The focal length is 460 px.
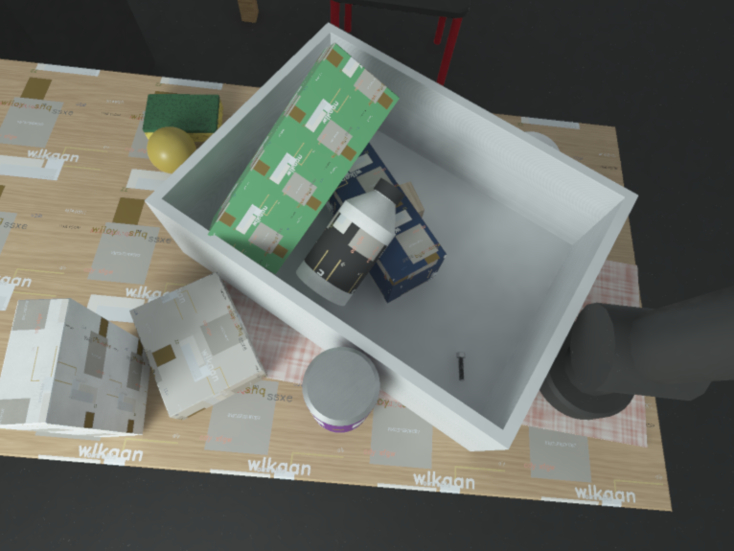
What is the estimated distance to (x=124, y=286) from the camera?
1.762ft

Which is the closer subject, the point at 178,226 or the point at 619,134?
the point at 178,226

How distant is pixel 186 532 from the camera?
1.238 m

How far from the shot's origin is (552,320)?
0.452 m

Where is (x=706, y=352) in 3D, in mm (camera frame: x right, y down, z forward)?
(226, 51, 304)

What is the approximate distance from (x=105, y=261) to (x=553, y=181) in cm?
52.7

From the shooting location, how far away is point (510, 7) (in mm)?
2047

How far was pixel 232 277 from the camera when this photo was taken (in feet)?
1.632

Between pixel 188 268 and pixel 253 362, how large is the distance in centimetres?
15.8

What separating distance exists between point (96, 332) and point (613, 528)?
57.29 inches

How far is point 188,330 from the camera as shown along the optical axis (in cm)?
47.8

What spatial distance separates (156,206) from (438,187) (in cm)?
34.2

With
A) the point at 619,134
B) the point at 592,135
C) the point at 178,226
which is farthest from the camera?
the point at 619,134

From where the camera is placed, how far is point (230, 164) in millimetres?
516

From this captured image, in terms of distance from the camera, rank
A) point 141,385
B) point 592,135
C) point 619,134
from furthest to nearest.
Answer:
point 619,134 → point 592,135 → point 141,385

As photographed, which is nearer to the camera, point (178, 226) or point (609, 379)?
point (609, 379)

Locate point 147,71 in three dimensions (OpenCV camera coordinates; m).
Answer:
(-0.832, -0.773, 1.750)

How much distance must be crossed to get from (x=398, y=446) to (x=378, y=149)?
37.6cm

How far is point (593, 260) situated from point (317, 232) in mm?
312

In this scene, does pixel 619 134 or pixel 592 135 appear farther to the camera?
pixel 619 134

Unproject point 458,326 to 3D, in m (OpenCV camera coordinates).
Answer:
(0.107, 0.059, 0.539)

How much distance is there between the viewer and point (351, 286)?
456 mm

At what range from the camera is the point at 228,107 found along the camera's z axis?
63.9cm
